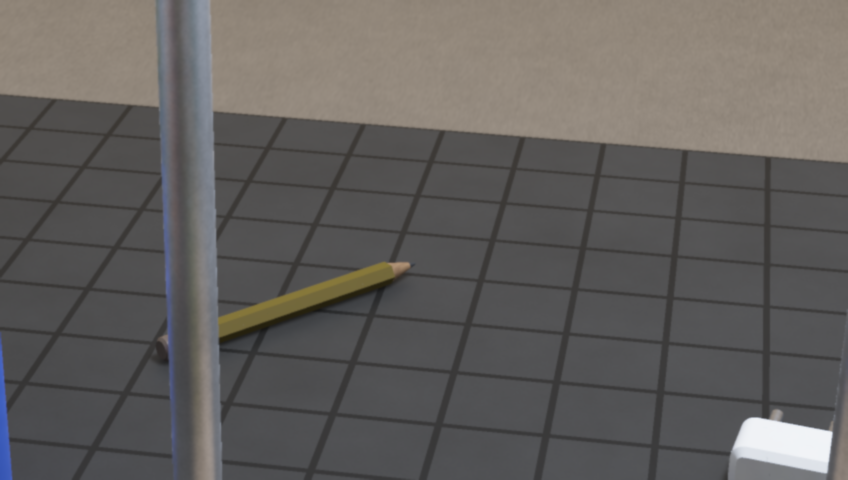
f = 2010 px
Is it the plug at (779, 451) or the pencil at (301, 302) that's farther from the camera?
pencil

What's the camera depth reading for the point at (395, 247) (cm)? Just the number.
77.5

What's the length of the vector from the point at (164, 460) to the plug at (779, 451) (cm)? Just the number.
19.2

